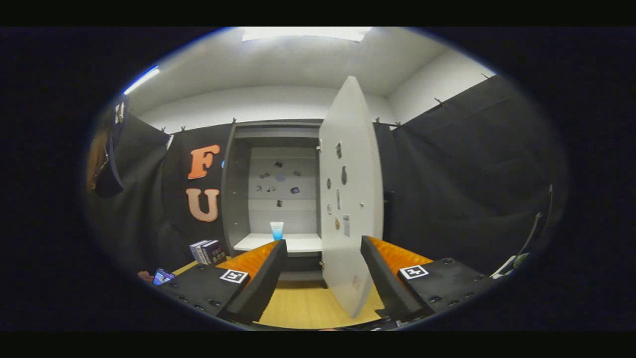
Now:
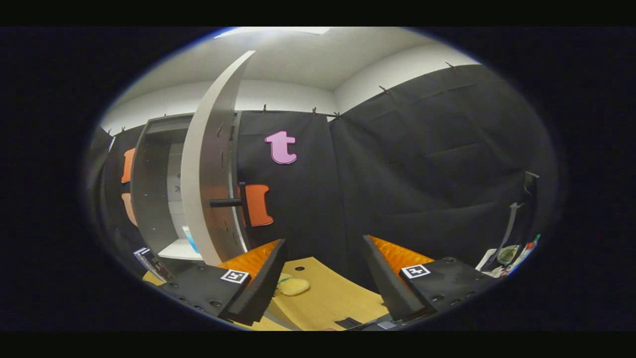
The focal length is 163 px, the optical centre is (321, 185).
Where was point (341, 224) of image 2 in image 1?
[400, 229]
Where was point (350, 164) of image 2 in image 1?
[413, 173]
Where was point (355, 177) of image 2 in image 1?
[416, 185]
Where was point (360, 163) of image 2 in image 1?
[422, 172]
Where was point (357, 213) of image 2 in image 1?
[416, 219]
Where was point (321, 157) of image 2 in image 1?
[386, 165]
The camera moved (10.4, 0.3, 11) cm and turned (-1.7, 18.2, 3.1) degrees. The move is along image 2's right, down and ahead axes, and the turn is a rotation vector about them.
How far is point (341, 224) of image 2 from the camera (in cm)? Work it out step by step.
Match in image 1: (400, 229)
Lens distortion: too large to triangulate
Depth by eye ≈ 117.1 cm
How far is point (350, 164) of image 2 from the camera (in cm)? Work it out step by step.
Match in image 1: (413, 173)
Lens distortion: too large to triangulate
Depth by eye ≈ 115.3 cm
